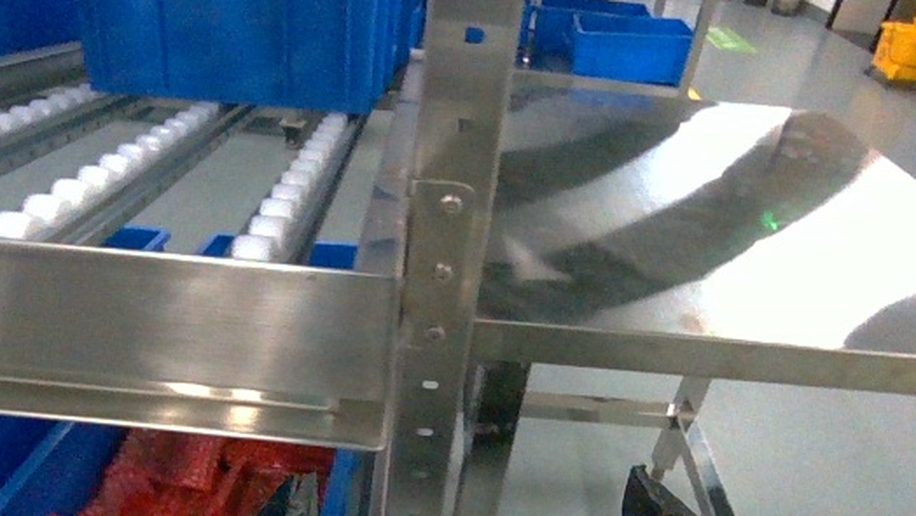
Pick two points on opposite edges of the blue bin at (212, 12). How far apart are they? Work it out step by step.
True size: about 33.1 cm
Edge pixels: (83, 12), (399, 12)
Apparent size = 399 - 83 = 316 px
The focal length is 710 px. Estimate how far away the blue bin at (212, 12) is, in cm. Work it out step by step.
Distance = focal length * true size / apparent size = 710 * 33.1 / 316 = 74.4 cm
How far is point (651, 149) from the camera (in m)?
0.855
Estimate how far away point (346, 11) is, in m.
0.707
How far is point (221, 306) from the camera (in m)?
0.325
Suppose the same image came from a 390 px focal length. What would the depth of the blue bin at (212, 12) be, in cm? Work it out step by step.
Distance = focal length * true size / apparent size = 390 * 33.1 / 316 = 40.9 cm
